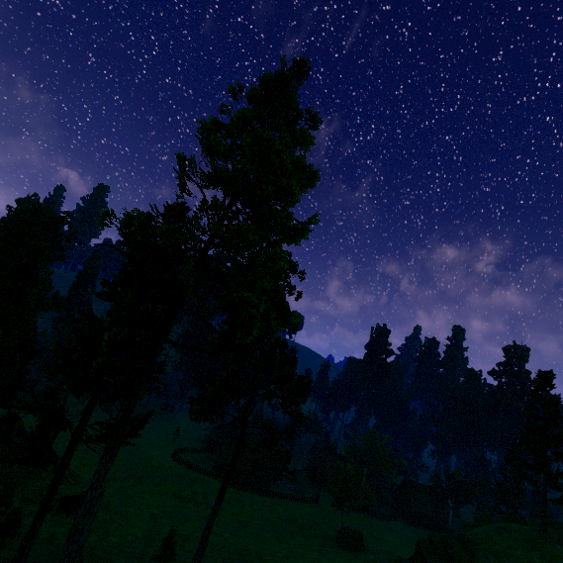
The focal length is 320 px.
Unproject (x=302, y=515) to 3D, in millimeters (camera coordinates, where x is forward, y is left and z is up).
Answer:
(53345, -3715, -40308)

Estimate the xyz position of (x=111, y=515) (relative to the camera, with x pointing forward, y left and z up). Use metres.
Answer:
(37.77, 20.27, -27.94)

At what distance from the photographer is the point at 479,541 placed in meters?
29.6

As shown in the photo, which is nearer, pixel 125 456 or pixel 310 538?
pixel 310 538

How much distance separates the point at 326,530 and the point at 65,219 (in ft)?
218

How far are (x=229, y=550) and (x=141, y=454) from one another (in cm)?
3271

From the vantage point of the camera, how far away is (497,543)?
93.9 ft

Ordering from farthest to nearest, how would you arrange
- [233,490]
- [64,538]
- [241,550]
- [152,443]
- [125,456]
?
[152,443] → [125,456] → [233,490] → [241,550] → [64,538]

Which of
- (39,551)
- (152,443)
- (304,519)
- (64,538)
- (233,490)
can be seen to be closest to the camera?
(39,551)

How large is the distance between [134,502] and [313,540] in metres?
25.4

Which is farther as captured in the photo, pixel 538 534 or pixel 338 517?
pixel 338 517

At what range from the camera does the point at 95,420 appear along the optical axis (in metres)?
76.0

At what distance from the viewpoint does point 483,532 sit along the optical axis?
31.0m

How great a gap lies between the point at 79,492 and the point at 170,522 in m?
13.2

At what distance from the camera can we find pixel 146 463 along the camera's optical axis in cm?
5546

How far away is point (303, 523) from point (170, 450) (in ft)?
114

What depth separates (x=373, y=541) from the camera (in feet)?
164

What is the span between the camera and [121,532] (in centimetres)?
3474

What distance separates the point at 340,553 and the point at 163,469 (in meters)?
31.5

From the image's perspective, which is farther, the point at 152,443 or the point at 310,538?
the point at 152,443

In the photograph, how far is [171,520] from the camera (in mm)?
40299

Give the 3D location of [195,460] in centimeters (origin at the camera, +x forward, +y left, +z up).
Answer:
(7115, 1931, -4051)

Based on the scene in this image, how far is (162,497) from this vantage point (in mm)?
46641
